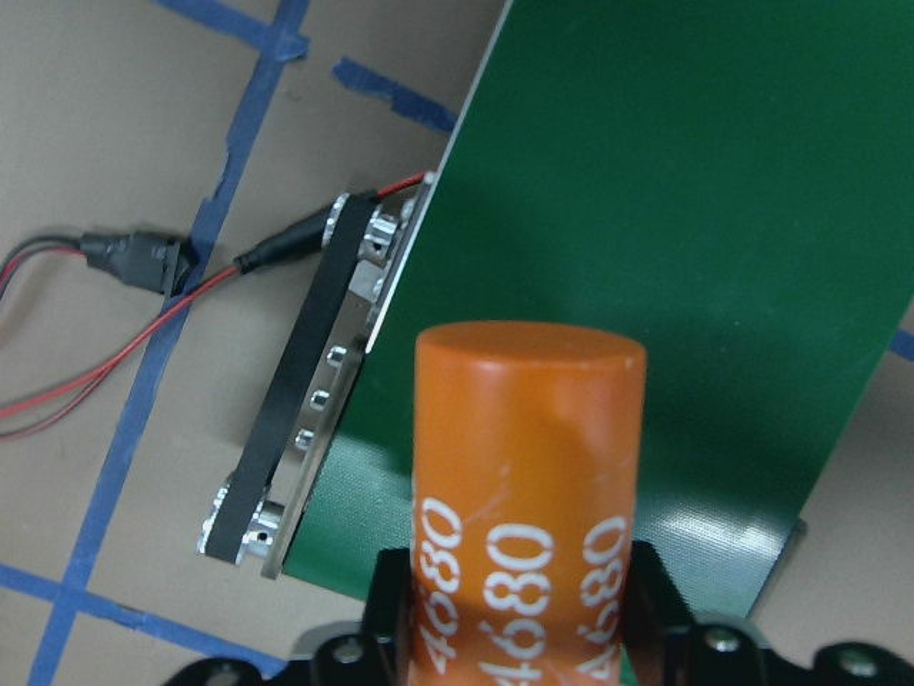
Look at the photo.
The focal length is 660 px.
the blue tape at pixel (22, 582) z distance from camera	280 millimetres
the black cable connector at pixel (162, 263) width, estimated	20 millimetres
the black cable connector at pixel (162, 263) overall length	44 millimetres
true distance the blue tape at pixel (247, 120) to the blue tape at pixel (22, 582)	216 millimetres
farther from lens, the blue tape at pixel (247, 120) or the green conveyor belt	The blue tape
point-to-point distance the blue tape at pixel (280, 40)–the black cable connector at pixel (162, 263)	94 millimetres
